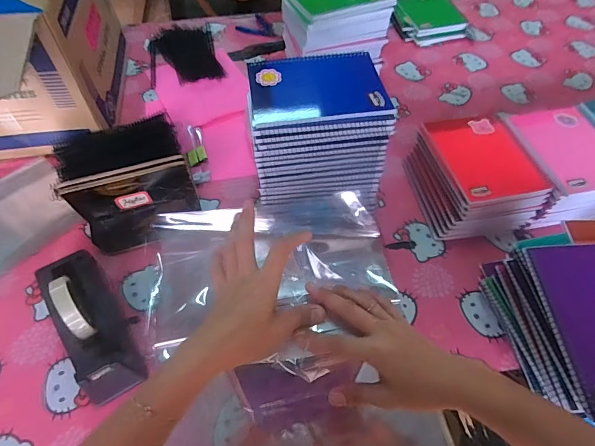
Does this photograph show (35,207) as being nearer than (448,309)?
No

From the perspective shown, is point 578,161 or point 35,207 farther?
point 35,207

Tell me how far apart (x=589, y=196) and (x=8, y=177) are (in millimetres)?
1193

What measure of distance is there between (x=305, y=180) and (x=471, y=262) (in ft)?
1.052

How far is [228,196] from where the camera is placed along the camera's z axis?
0.789m

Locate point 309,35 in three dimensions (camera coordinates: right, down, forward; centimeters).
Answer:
(2.5, -39.8, 82.9)

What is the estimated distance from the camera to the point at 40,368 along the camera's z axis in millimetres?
590

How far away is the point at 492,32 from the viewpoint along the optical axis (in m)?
1.156

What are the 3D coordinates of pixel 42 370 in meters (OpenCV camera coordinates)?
(-0.385, 0.223, 0.588)

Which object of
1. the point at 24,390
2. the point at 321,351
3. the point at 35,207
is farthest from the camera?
the point at 35,207

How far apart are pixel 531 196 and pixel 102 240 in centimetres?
75.8

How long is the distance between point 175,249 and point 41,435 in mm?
318

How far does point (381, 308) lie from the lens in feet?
1.356

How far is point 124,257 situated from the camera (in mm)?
700

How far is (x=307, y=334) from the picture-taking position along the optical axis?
396mm

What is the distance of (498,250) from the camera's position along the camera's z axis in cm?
69.3

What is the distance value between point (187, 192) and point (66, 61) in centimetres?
31.2

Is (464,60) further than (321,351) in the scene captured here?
Yes

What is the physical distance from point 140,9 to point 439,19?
1.797 metres

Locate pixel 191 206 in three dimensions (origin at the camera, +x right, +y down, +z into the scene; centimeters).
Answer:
(-20.6, -3.2, 75.9)

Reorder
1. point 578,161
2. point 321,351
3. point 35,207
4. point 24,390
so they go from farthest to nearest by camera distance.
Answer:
point 35,207 → point 578,161 → point 24,390 → point 321,351

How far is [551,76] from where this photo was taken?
1.025m

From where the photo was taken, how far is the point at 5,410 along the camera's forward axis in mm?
557
